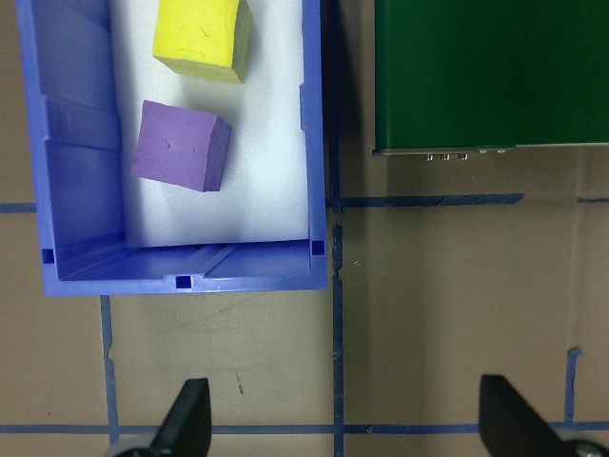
- the surface at (x=22, y=354) observed depth: 47 cm
- the surface at (x=1, y=367) camera depth: 47 cm
- measured distance the surface at (x=22, y=354) to the surface at (x=56, y=53): 32 cm
- closer one (the surface at (x=432, y=414), the surface at (x=94, y=160)): the surface at (x=94, y=160)
- deeper object, the surface at (x=265, y=30) vs the surface at (x=56, y=53): the surface at (x=265, y=30)
- the surface at (x=322, y=349) depth value: 45 cm
